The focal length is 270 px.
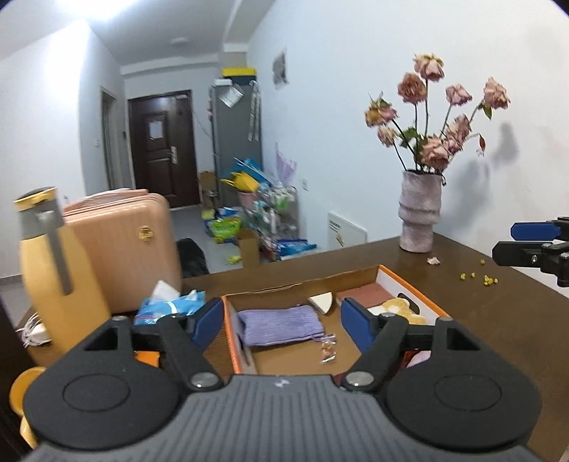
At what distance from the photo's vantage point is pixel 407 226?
733 millimetres

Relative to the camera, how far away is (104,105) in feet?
8.810

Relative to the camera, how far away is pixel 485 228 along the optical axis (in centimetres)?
67.4

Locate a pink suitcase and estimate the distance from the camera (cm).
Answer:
(135,249), 45.8 cm

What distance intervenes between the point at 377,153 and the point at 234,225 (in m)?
1.908

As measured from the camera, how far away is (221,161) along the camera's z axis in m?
2.899

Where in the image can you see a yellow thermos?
[53, 274]

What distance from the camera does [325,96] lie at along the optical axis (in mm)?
1474

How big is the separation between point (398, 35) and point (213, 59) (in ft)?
12.739

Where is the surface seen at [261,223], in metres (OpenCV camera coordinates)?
(-0.200, -0.132, 2.443)

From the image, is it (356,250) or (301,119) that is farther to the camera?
(301,119)

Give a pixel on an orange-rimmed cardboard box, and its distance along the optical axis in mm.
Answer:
(415, 290), 428 mm

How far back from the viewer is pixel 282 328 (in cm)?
42.7

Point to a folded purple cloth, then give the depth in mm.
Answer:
[281,325], 431 mm

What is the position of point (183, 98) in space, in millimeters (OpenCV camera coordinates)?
(-1730, -2394, 3907)

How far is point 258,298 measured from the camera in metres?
0.474

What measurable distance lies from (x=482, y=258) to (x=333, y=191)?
43.07 inches

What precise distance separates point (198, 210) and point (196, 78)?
2.345m

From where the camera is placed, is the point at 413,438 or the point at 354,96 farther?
the point at 354,96

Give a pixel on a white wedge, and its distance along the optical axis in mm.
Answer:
[322, 302], 491 mm

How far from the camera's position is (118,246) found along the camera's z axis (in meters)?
0.443

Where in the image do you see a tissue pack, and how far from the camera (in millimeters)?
[167, 306], 425 millimeters

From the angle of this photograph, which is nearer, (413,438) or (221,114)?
(413,438)
